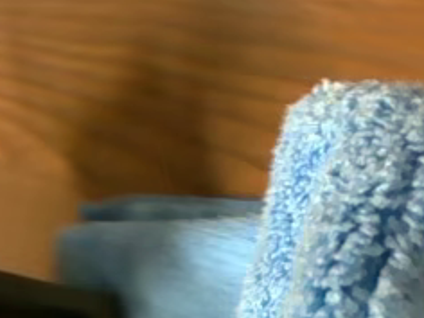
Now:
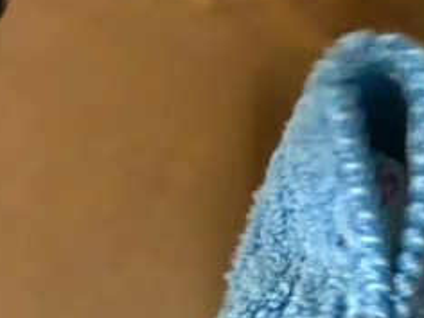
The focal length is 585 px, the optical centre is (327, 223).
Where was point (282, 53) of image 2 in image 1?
[45, 176]
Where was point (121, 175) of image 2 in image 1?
out of view
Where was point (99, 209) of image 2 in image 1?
out of view
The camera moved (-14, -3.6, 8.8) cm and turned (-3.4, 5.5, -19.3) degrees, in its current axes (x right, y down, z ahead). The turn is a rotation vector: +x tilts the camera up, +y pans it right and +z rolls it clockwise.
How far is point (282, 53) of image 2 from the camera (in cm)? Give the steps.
Match in image 1: (45, 176)
Lens distortion: small
With the camera's turn undone = (45, 176) rotated by (3.4, -5.5, 19.3) degrees = (10, 32)
Shift in x = 10 − 282 = -272 px
Pixels from centre = 10 − 327 = -317 px
Depth = (focal length × move right − pixels from centre × move ahead) ÷ shift = (585 × (-14) − (-317) × 8.8) ÷ (-272) = (-8190 − (-2789.6)) ÷ (-272) = -5400.4 ÷ (-272) = 19.9 cm
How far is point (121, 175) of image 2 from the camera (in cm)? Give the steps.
Match in image 1: out of view, so can't triangulate
Depth ≈ 20.7 cm
